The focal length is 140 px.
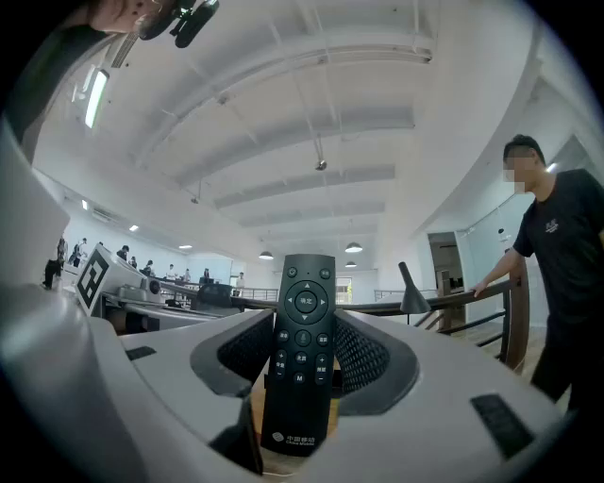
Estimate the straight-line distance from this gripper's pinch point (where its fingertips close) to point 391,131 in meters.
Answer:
3.063

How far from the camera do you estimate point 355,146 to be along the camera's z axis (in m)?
2.522

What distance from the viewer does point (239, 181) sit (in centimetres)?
348.9

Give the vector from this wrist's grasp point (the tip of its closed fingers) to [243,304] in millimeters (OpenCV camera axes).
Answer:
(-446, 417, 882)

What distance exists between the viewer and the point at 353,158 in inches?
111.17

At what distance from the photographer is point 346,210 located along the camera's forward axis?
4369 millimetres

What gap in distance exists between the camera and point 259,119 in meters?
2.002

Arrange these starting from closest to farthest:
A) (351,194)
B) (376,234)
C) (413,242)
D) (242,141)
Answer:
(242,141), (413,242), (351,194), (376,234)

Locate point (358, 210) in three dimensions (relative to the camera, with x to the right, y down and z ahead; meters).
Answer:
(1.739, -0.990, 4.304)

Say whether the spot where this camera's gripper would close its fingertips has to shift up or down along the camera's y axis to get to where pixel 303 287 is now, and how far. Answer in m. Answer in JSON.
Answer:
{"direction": "up", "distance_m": 0.021}

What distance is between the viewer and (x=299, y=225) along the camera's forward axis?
516.6cm

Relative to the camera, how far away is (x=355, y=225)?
197.08 inches

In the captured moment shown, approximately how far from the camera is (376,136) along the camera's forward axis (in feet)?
6.735

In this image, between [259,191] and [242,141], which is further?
[259,191]

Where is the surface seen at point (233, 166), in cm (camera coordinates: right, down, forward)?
(-164.8, -180.1, 298.4)

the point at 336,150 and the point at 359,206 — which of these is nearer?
the point at 336,150

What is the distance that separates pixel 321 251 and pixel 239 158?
188.98 inches

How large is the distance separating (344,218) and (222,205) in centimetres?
405.3

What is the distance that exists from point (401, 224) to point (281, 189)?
3235 mm

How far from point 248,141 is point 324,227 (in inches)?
144.34

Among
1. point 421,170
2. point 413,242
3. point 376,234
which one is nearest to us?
point 421,170

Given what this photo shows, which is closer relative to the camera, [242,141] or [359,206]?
[242,141]

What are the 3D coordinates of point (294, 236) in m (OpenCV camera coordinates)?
(-0.330, -0.238, 5.823)

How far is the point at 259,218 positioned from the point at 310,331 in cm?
518.2

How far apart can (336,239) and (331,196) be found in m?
2.239

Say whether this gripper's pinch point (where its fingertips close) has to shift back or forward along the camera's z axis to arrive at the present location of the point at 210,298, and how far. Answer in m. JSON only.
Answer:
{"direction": "forward", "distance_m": 0.880}

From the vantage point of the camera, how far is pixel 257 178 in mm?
3452
